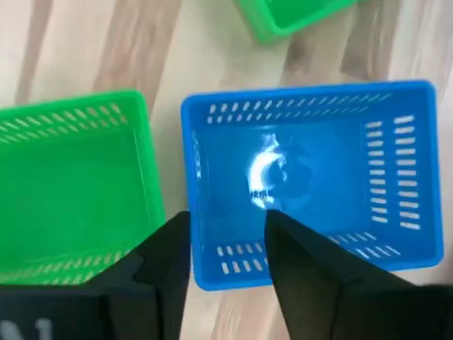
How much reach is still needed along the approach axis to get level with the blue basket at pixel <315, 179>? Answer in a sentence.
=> The forward offset of the blue basket at pixel <315, 179> from the gripper's fingertips along the gripper's axis is 13.1 cm.
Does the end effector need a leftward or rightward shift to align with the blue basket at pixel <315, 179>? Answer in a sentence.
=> The blue basket at pixel <315, 179> is positioned to the gripper's right.
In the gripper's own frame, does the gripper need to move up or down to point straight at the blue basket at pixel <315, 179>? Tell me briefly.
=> It's down.
